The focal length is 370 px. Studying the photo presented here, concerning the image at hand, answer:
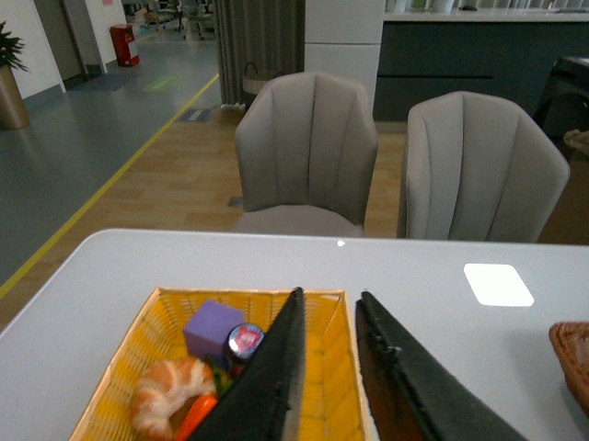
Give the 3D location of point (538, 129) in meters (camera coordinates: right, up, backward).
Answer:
(0.675, 0.266, -1.002)

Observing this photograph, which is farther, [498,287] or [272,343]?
[498,287]

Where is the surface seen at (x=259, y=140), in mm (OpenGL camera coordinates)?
(-112, 275, -1184)

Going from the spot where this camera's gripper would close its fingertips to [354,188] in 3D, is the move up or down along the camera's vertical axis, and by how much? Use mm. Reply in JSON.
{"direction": "up", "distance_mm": 138}

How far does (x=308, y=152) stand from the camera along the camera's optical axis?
4.045 ft

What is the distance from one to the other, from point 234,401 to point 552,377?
1.849 feet

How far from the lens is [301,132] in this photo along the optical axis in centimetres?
119.5

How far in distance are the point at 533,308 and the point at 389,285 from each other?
22.5 cm

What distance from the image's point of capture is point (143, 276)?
652 mm

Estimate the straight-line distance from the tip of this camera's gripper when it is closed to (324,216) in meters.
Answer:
1.186

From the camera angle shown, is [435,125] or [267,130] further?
[267,130]

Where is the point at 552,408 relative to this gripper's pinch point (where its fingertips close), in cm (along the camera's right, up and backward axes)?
(30.3, -20.0, -33.7)

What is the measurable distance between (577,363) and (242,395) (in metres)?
0.512

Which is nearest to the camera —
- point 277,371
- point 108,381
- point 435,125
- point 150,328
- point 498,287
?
point 277,371

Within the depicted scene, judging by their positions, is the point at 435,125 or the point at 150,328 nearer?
the point at 150,328

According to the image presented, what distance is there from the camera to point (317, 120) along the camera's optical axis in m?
1.173

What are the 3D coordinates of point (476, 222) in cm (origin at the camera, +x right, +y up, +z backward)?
(53.6, 0.8, -107.3)

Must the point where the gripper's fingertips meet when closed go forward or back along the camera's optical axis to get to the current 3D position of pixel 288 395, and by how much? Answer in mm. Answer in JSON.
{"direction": "back", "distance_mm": 38}

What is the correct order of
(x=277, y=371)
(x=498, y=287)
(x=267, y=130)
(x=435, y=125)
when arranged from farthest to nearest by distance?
(x=267, y=130) → (x=435, y=125) → (x=498, y=287) → (x=277, y=371)

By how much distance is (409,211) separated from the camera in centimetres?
96.4

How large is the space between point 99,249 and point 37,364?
26.5 centimetres

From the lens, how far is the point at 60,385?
1.548 ft

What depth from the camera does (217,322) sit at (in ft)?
1.513

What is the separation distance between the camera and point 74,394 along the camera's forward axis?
1.507 ft

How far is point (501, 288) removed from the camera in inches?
24.30

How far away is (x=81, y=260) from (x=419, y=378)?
0.760 metres

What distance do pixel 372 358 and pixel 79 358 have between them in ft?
1.828
